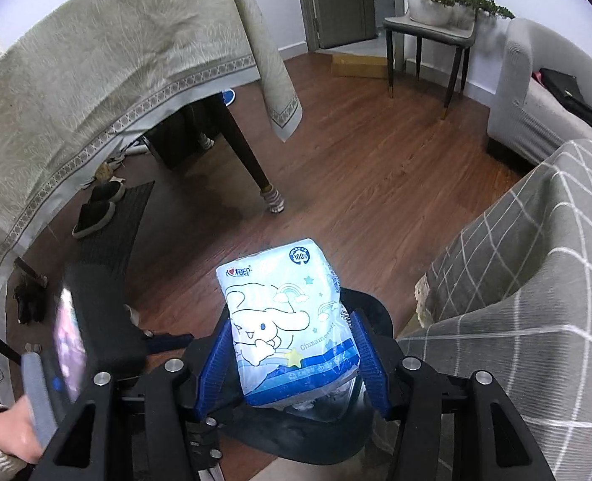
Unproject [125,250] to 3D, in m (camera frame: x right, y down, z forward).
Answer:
(-0.627, 0.034, 0.800)

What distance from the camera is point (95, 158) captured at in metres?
0.287

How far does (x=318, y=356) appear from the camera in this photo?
0.097m

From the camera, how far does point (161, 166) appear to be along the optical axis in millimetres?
1058

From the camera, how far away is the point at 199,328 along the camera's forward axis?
0.607m

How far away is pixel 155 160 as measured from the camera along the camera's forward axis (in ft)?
3.617

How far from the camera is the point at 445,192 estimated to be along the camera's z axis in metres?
0.741

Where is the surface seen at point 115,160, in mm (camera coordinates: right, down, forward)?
(-1028, -466, 1158)

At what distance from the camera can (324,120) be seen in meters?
1.048

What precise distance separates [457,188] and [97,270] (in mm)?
936

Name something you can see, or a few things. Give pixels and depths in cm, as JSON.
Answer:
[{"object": "crinkly plastic tissue pack", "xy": [285, 321], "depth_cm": 10.7}]

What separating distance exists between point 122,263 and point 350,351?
36.50 inches

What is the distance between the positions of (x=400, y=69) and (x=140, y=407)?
1.922 metres

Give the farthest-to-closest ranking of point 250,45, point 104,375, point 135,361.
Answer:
point 250,45 → point 135,361 → point 104,375

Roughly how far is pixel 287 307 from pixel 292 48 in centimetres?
223.1

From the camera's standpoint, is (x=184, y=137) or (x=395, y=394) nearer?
(x=395, y=394)

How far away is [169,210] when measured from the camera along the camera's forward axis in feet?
2.866

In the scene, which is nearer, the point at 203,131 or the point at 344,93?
the point at 203,131
